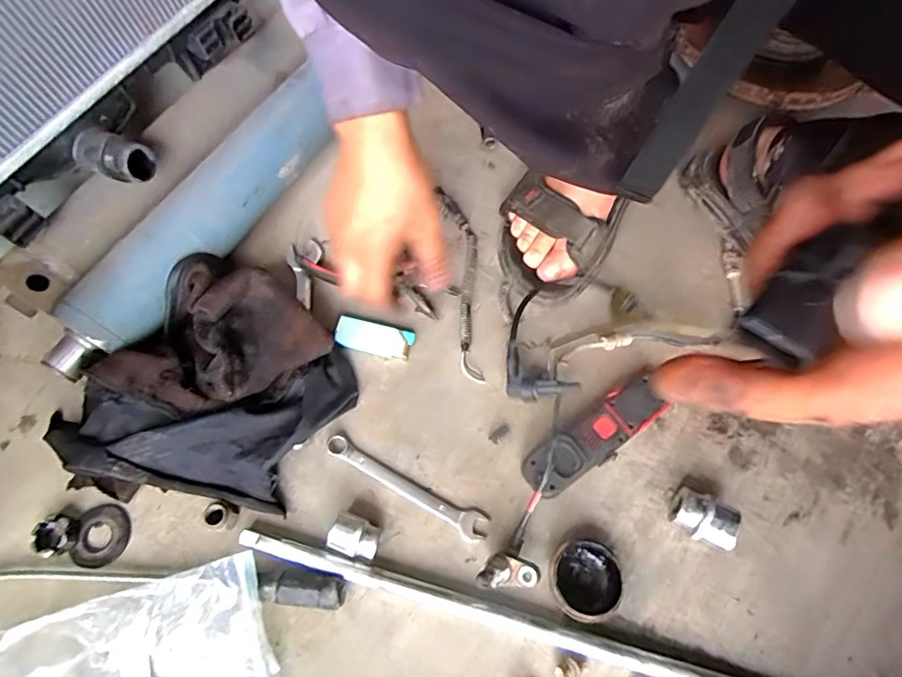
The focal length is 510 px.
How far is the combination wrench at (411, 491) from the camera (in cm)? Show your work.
Edges: (326, 442), (487, 534)
True size across the view: about 15.9 cm
Apparent size = sqrt((487 - 326)^2 + (534 - 442)^2) = 185 px
Distance from the camera = focal length * true size / apparent size = 510 * 15.9 / 185 = 43.8 cm
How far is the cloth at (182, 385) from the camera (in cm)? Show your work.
Edges: (265, 270), (117, 498)
True size across the view: about 23.5 cm
Apparent size = sqrt((265 - 117)^2 + (498 - 270)^2) = 272 px
Distance from the camera = focal length * true size / apparent size = 510 * 23.5 / 272 = 44.1 cm
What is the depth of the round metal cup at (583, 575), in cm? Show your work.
Edges: (587, 539), (587, 622)
True size across the view: about 6.6 cm
Apparent size = 622 - 539 = 83 px
Distance from the camera = focal length * true size / apparent size = 510 * 6.6 / 83 = 40.6 cm
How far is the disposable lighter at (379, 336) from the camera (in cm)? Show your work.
Edges: (335, 327), (411, 347)
True size across the view: about 7.5 cm
Apparent size = sqrt((411 - 335)^2 + (347 - 327)^2) = 79 px
Distance from the camera = focal length * true size / apparent size = 510 * 7.5 / 79 = 48.4 cm
